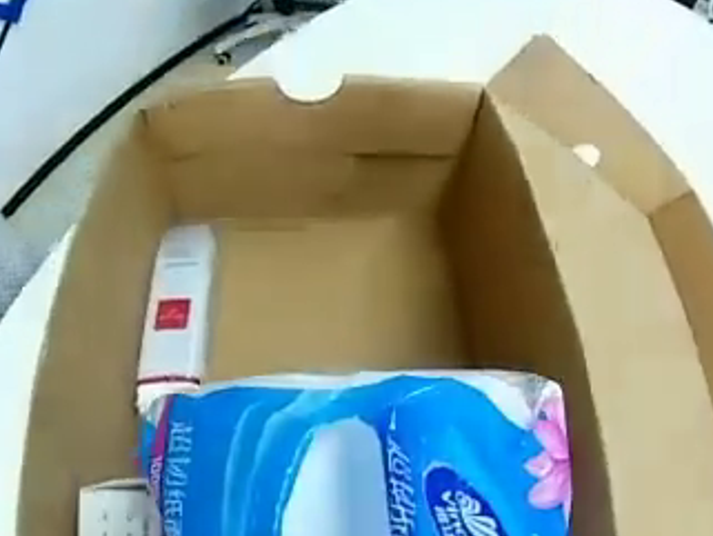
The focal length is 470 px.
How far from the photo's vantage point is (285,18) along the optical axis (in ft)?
6.225

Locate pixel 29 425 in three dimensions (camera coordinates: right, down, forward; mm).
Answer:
(-88, 35, 98)

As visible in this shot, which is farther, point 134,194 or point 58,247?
point 58,247

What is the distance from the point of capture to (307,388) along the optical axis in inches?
3.35

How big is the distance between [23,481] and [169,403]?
5.3cm

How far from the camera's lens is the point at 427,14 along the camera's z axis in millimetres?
467

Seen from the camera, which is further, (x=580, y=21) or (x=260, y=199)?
(x=580, y=21)

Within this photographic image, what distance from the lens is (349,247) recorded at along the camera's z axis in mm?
245

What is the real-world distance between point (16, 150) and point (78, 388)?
158.4cm

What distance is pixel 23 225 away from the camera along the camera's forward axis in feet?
4.150

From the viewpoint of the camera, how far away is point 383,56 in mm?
389

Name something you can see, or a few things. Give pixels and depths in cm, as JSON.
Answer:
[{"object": "box", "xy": [631, 314], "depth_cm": 16.3}]

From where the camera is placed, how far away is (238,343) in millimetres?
208

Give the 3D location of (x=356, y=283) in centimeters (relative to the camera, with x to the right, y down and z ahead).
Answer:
(0.0, 0.8, 23.2)

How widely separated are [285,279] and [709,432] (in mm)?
227

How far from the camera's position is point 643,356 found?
0.494ft

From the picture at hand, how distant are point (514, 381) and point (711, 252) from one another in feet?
0.724

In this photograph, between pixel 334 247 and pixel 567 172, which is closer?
pixel 567 172
